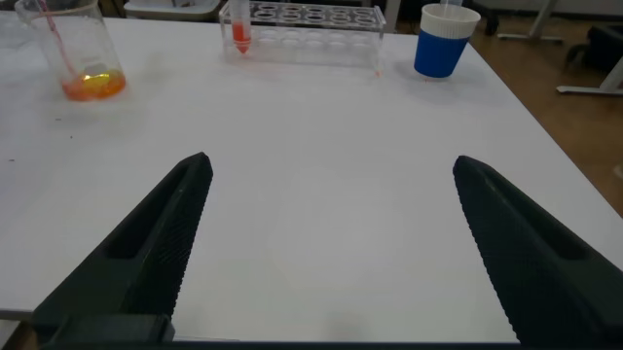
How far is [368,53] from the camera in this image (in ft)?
1.67

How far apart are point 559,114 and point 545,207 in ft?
6.51

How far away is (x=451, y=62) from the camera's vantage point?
0.46m

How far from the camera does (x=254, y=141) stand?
1.179 feet

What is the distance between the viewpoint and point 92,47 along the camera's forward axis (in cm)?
37.5

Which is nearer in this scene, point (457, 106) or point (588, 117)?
point (457, 106)

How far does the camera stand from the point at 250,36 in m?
0.50

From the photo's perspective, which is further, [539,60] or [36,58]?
[539,60]

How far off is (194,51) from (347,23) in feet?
0.84

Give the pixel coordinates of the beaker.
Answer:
(83, 58)

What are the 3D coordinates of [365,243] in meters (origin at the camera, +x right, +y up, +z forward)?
(0.048, -0.055, 0.268)

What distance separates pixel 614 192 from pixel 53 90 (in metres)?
1.92

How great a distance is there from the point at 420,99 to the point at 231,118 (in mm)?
260

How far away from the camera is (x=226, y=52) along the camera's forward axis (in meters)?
0.52

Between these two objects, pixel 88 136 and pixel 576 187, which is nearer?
pixel 576 187

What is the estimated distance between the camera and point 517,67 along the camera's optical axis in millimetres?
2263

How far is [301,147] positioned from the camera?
1.167 ft

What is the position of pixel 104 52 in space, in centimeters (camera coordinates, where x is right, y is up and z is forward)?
(-25.5, 15.8, 39.0)
